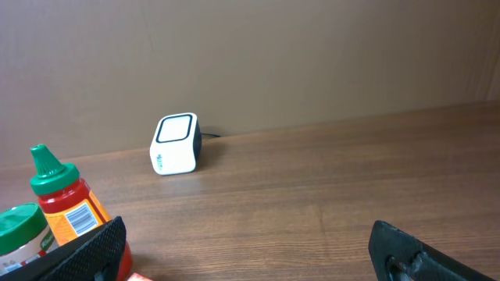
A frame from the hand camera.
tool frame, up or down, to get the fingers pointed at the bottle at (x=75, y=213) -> down
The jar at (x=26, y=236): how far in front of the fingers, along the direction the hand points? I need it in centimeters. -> 14.3 cm
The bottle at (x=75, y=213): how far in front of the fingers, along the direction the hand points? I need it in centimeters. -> 12.7 cm
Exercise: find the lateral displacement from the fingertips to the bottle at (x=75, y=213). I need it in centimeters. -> left: 17.5 cm
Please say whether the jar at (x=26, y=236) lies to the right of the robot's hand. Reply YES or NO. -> NO
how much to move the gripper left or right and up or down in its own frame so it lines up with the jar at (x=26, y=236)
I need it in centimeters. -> left: 25.5 cm and down: 15.1 cm
